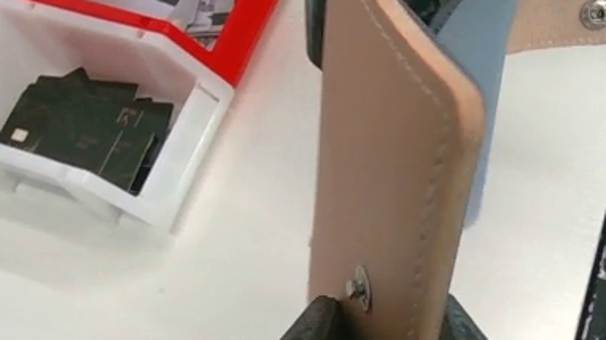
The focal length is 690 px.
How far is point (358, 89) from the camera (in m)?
0.11
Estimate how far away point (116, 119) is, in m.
0.51
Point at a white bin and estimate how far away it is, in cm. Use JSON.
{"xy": [27, 42], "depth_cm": 52.0}
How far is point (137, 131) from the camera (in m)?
0.51
